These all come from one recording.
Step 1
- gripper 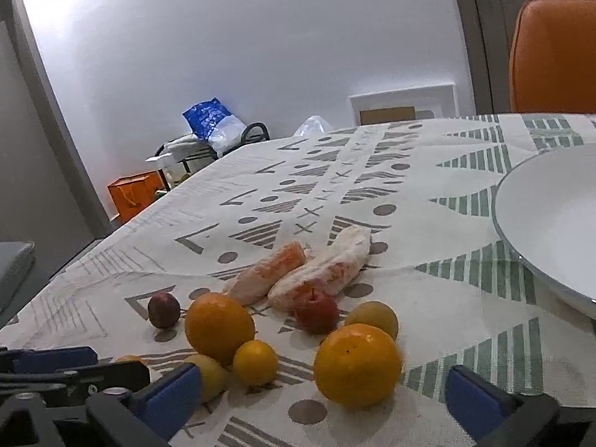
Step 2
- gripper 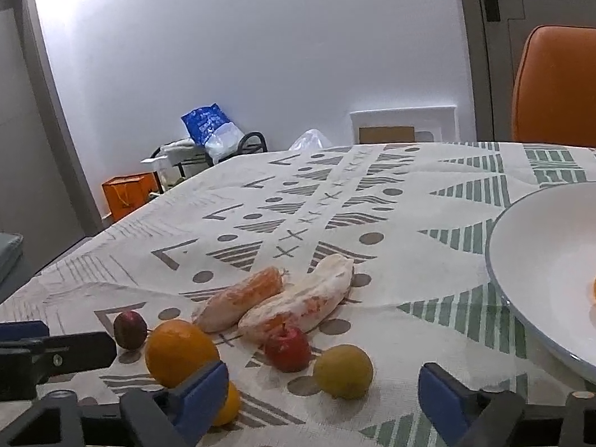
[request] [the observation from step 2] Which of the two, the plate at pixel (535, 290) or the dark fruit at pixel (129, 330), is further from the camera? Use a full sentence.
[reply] Between the dark fruit at pixel (129, 330) and the plate at pixel (535, 290), the one that lies farther from the camera is the dark fruit.
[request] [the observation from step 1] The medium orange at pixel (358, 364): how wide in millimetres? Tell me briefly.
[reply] The medium orange at pixel (358, 364) measures 38 millimeters across.
